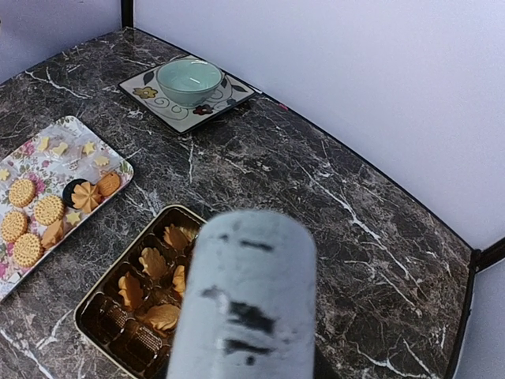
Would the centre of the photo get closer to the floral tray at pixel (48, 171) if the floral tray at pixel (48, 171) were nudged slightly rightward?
yes

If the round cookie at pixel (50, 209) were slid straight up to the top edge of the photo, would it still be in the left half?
yes

